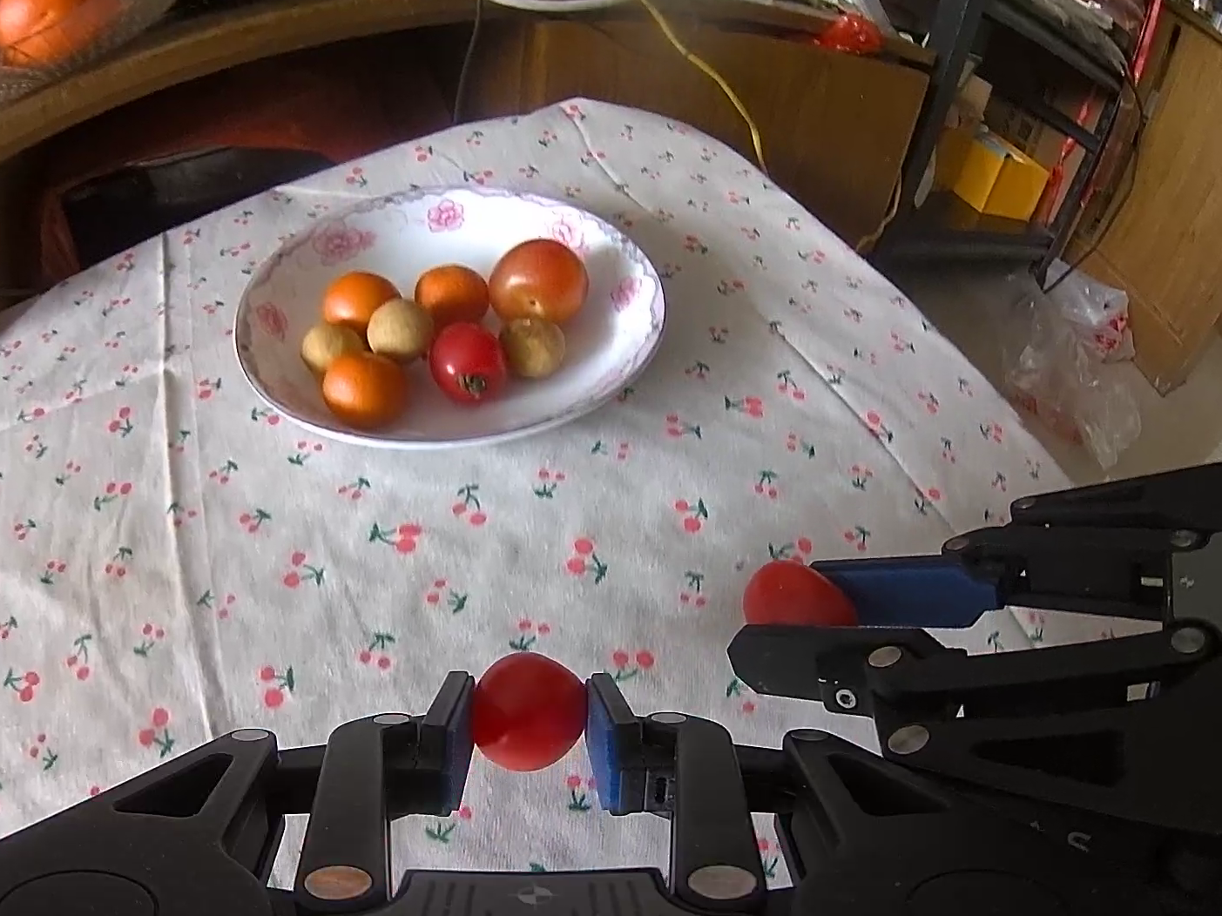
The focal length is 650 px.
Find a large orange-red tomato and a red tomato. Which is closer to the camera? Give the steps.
Large orange-red tomato: at (537, 279), depth ≈ 25.2 cm
Red tomato: at (528, 700), depth ≈ 14.5 cm
Depths: 14.5 < 25.2
Closer to the camera: red tomato
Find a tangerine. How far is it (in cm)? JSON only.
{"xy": [363, 386], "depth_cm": 22.4}
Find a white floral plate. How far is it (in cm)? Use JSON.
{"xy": [397, 237], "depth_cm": 30.5}
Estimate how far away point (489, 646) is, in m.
0.209
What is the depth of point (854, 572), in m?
0.159
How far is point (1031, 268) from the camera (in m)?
0.824
